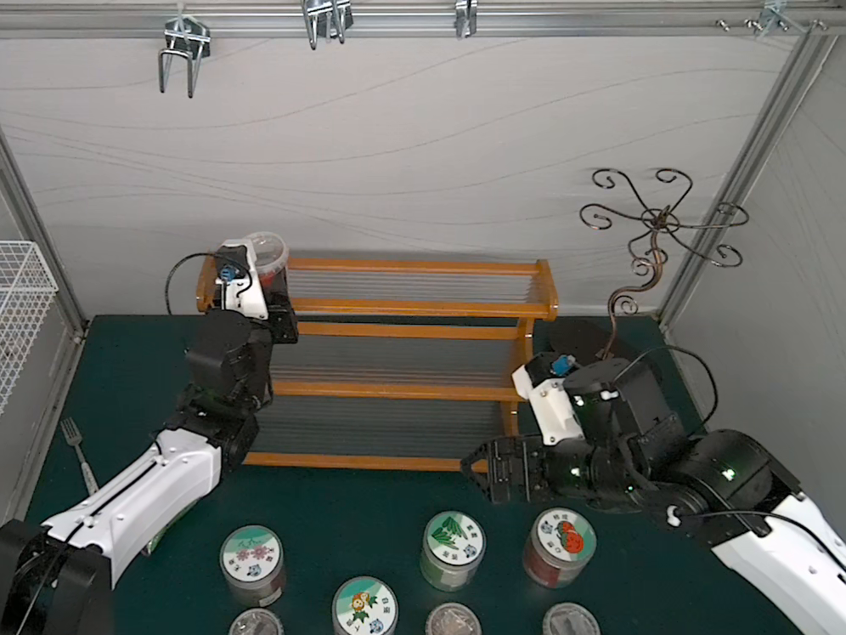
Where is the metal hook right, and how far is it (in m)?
(776, 13), 0.789 m
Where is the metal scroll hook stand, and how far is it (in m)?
(663, 226), 0.930 m
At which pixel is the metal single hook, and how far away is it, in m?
(465, 17), 0.808 m
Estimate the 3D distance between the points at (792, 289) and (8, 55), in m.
1.188
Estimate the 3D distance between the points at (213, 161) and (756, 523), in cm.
90.3
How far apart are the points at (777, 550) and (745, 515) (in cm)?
3.0
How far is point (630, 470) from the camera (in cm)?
49.3
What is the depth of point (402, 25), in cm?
81.5
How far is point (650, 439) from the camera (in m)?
0.500
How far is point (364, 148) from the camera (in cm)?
99.6
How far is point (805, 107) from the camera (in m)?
0.921
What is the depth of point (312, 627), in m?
0.795
